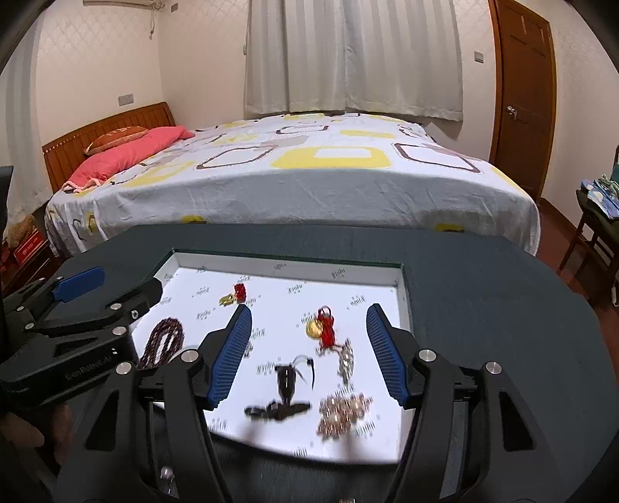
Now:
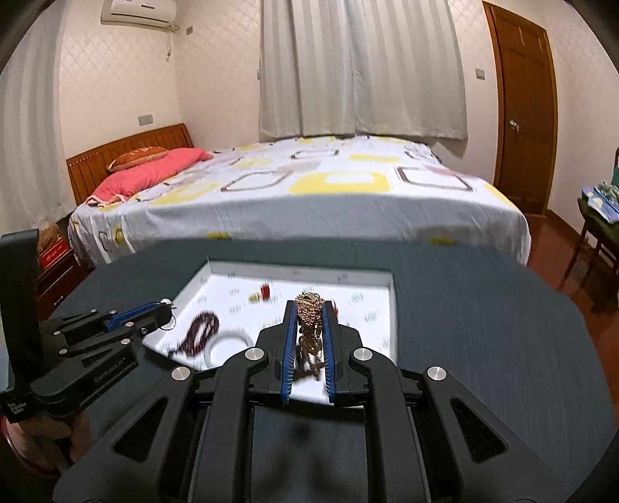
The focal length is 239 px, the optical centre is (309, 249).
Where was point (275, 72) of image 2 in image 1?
[262, 47]
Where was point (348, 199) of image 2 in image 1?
[342, 175]
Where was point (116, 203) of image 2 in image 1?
[91, 187]
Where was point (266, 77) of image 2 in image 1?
[252, 53]
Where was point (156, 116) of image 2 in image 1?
[137, 95]
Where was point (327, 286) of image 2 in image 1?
[318, 284]
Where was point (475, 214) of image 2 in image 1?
[486, 199]
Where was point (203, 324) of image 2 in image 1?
[165, 335]
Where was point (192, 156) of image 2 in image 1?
[173, 134]
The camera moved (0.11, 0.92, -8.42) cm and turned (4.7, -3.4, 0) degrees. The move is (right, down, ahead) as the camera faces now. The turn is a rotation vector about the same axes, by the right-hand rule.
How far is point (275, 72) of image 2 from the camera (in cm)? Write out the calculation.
Same point in image 1: (262, 47)
Lens distortion: too large to triangulate
Depth ≈ 148.7 cm
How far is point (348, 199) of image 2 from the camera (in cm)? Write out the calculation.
Same point in image 1: (342, 175)
Lens distortion: small
With the camera's turn undone = (342, 175) rotated by (-4.7, 3.4, 0) degrees = (356, 195)
Disparity in x = 356 - 348 = 8 px, too small to triangulate
Depth ≈ 52.1 cm
